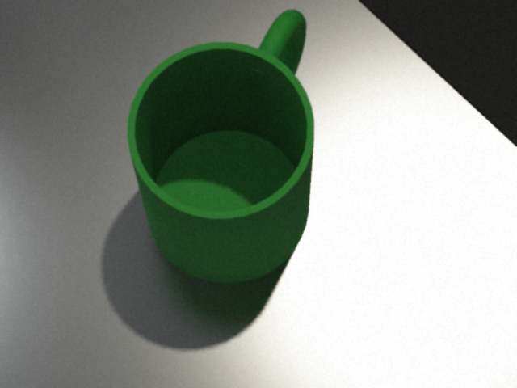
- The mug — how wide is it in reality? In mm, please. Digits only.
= 72
